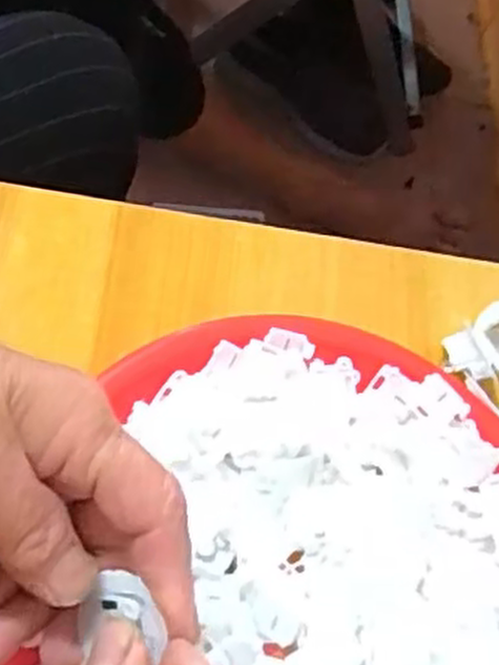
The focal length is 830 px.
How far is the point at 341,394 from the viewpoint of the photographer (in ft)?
1.184

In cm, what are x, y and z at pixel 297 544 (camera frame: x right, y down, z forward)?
(1.8, 7.8, 34.1)

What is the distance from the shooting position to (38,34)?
42.0 cm

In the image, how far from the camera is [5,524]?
234mm

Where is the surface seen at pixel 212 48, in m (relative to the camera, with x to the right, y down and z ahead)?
(-0.041, -0.322, 0.898)

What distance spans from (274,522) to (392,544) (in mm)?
46

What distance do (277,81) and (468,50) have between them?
0.390m

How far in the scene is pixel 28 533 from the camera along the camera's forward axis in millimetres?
241

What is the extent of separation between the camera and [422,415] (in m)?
0.358

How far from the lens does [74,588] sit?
0.848ft

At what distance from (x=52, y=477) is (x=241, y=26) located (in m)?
0.735

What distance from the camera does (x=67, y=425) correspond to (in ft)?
0.790

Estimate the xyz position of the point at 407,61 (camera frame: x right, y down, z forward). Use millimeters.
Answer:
(204, -351, 1036)

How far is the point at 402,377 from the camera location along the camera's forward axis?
1.194 ft

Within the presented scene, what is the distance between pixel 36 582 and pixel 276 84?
2.855 ft

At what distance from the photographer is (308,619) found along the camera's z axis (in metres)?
0.334

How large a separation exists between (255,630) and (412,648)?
0.058 metres
